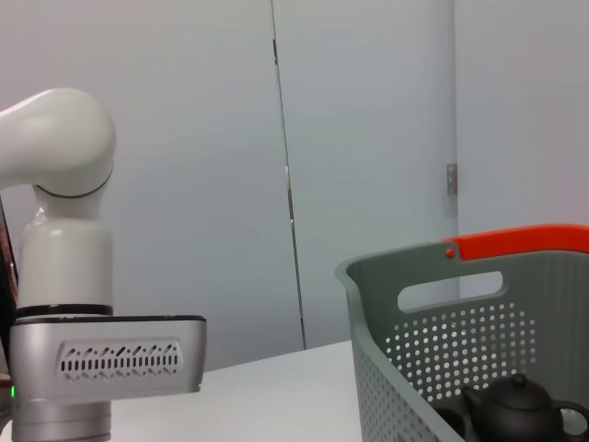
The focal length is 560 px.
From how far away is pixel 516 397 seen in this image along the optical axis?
1.661 feet

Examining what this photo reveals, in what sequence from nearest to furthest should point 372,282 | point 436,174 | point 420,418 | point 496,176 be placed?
point 420,418 < point 372,282 < point 496,176 < point 436,174

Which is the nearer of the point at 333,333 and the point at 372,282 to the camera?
the point at 372,282

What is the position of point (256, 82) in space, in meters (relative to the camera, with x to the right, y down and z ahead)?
(-0.057, -0.185, 0.726)

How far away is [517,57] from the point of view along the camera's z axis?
608 millimetres

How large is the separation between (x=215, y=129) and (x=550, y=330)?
46.2cm

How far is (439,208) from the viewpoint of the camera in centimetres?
81.0

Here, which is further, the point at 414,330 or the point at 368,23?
the point at 368,23

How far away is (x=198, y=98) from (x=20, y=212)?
27.6cm

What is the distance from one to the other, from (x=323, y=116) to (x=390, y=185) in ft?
0.459

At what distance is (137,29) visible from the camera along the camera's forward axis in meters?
0.688

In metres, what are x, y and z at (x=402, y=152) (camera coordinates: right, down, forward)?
(0.144, -0.101, 0.781)

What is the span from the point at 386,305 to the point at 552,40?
31.0cm

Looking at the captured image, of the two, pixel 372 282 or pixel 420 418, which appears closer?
pixel 420 418

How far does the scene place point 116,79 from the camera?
27.59 inches

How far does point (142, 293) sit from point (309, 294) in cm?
24.0

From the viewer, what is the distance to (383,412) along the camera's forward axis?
41.0 centimetres

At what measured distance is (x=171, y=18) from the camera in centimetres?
69.0

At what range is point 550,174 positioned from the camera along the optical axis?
0.588 metres

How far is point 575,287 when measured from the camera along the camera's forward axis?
1.691ft

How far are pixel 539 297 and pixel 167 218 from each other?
0.474 m

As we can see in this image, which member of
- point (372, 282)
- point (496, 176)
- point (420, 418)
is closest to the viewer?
point (420, 418)

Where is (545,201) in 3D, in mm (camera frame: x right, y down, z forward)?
(263, -25, 602)
